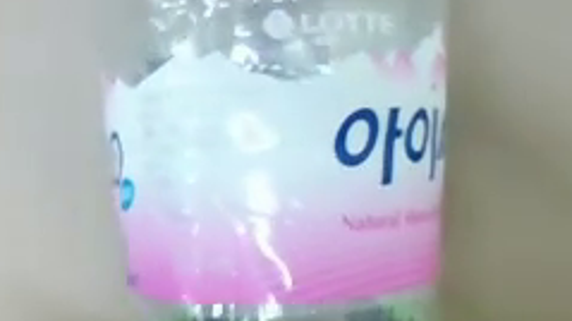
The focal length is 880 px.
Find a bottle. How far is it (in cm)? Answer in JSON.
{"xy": [276, 75], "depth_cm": 10.8}
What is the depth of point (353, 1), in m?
0.111
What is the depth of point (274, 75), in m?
0.108
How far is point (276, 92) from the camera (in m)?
0.108
